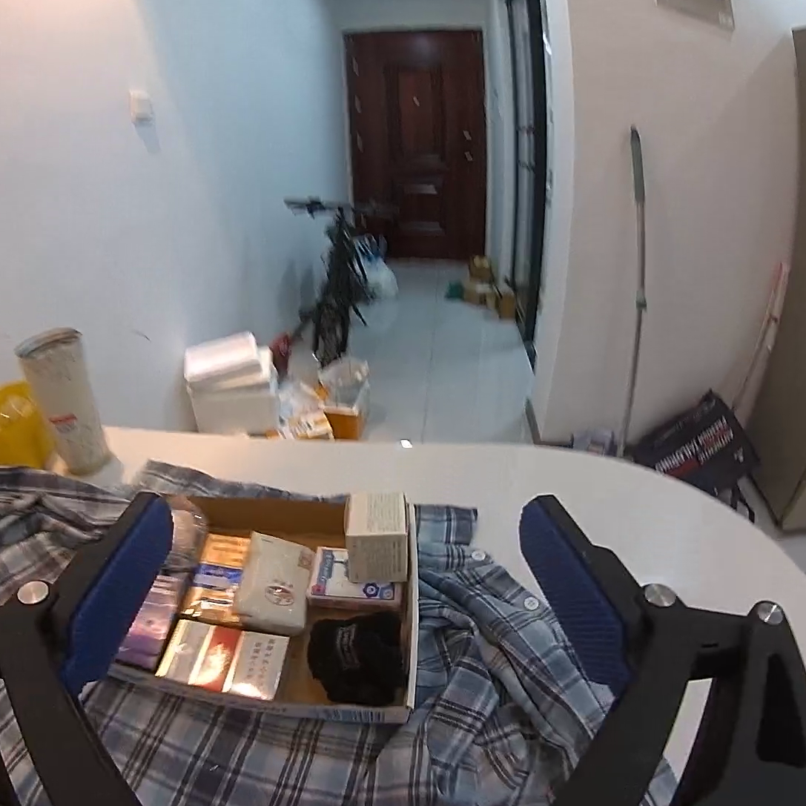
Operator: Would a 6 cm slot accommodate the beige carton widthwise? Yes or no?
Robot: Yes
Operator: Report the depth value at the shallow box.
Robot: 23.2 cm
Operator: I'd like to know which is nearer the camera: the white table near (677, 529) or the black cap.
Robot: The black cap
